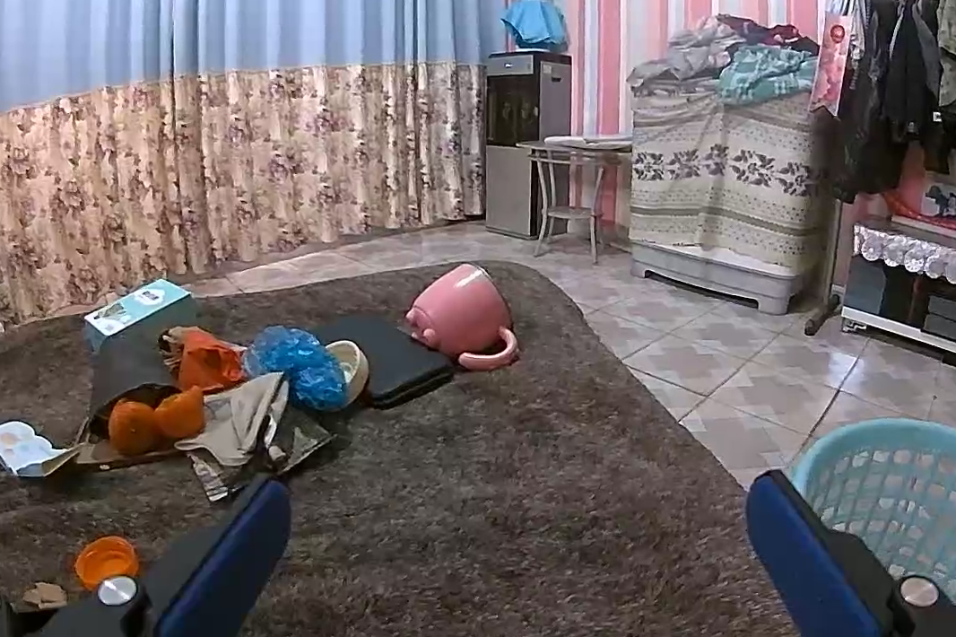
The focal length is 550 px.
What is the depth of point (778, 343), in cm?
173.7
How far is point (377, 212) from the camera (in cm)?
290.8
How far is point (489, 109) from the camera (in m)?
3.000
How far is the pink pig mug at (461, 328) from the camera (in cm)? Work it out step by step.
Real size ≈ 7.5 cm
Endpoints: (430, 347), (504, 302)
Size in pixels = √((504 − 430)² + (347 − 302)²) = 87 px
Depth = focal length × real size / size in pixels = 550 × 7.5 / 87 = 47.4 cm
